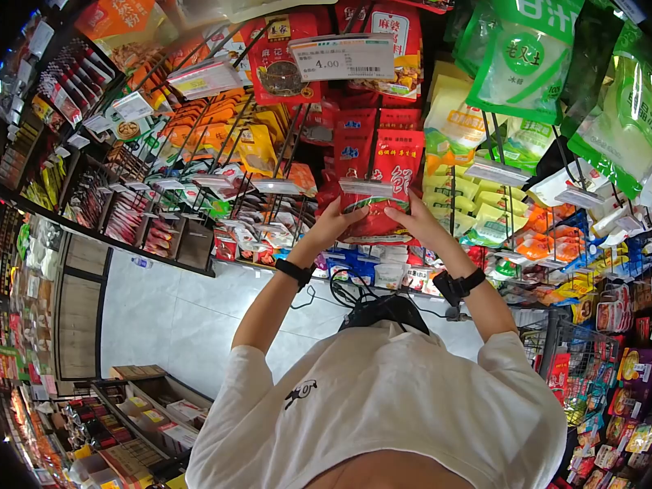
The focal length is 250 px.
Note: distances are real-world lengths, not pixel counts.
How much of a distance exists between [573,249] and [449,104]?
0.639 meters

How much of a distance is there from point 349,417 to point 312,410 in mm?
45

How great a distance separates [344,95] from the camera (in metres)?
0.506

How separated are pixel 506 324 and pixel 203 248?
172.4cm

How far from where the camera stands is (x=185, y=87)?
0.661 feet

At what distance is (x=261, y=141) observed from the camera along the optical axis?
0.529 meters

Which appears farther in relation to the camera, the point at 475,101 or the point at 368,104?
the point at 368,104

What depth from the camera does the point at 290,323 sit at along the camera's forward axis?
1440mm

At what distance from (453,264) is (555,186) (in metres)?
0.349

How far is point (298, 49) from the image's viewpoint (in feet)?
0.519

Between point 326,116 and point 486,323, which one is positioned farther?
point 326,116

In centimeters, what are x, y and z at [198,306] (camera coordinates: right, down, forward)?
(-89.9, 42.9, 156.6)

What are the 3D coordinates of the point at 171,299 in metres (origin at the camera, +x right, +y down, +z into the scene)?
(-1.197, 0.415, 1.642)

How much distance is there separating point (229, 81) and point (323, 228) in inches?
11.55

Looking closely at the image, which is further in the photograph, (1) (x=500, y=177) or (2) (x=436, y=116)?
(2) (x=436, y=116)

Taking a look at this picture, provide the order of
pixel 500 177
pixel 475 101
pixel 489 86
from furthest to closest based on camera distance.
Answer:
pixel 500 177, pixel 475 101, pixel 489 86

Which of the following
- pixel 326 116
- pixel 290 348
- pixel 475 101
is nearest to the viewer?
pixel 475 101

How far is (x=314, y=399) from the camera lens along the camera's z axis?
0.795ft

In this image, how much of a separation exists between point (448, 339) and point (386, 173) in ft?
4.113

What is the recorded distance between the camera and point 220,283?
1.594 meters

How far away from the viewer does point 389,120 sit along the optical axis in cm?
46.4

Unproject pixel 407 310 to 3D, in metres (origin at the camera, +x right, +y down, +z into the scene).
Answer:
(0.178, 0.145, 0.515)

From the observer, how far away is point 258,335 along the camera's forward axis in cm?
37.4
